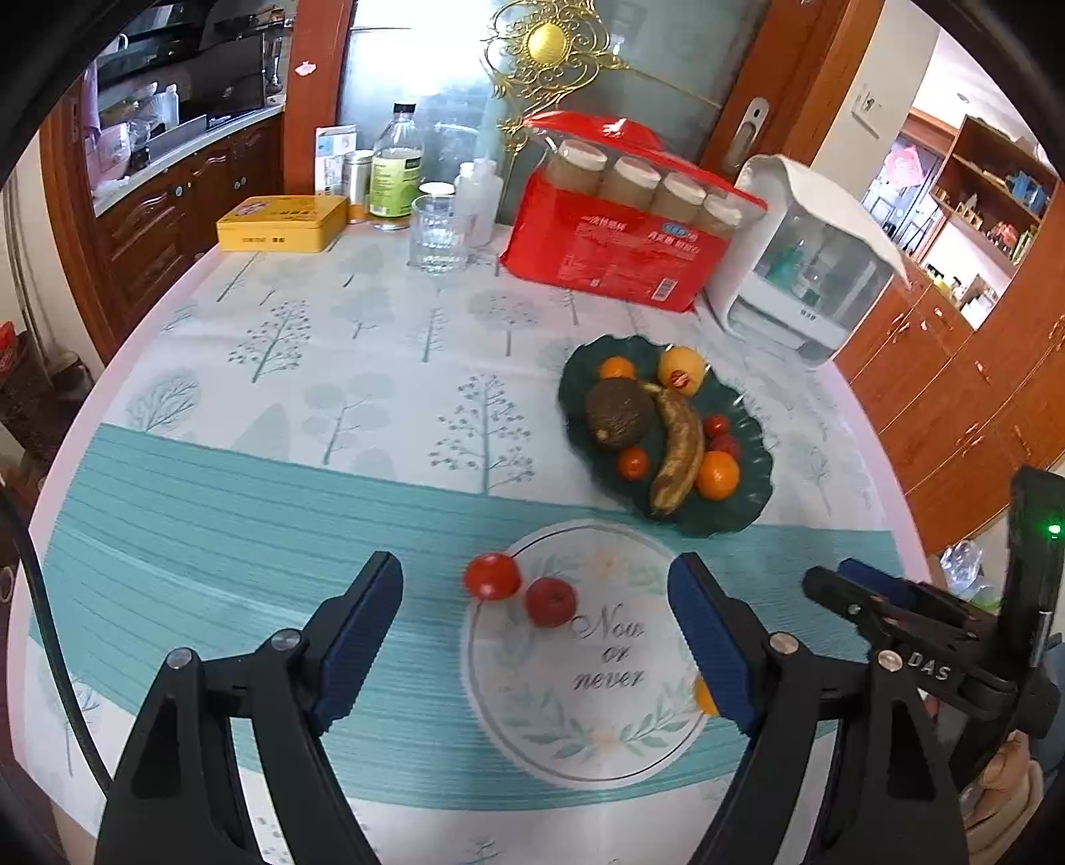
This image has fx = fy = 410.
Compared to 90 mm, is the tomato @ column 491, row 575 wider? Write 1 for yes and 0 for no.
0
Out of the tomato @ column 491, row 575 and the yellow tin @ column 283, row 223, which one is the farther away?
yellow tin
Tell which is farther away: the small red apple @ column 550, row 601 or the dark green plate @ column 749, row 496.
dark green plate
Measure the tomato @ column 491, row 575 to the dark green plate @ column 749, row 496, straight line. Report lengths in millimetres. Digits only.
263
